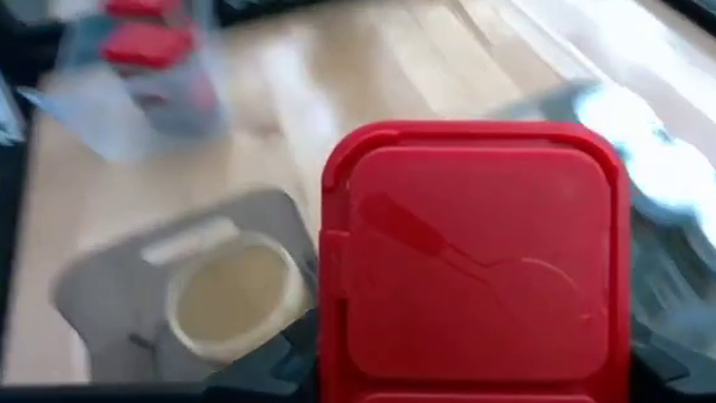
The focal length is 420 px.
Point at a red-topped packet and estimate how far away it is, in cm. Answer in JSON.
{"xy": [475, 238], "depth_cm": 6.2}
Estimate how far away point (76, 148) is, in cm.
41.2
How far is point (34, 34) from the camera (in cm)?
45.3
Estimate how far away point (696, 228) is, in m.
0.202
